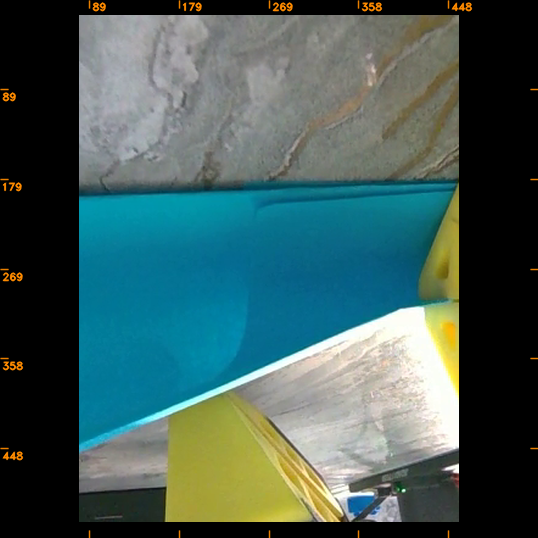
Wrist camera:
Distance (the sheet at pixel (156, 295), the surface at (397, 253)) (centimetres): 4.2
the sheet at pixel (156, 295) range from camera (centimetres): 7.8
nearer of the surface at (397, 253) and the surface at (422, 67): surface at (422, 67)
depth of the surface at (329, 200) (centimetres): 7.8
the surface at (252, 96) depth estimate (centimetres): 6.4
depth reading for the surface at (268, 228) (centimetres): 7.8
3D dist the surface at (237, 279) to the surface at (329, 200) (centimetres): 2.0
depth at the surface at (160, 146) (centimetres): 7.0
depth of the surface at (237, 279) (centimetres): 8.0
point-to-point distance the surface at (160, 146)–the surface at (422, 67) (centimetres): 3.7
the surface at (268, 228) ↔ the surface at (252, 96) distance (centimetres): 2.2
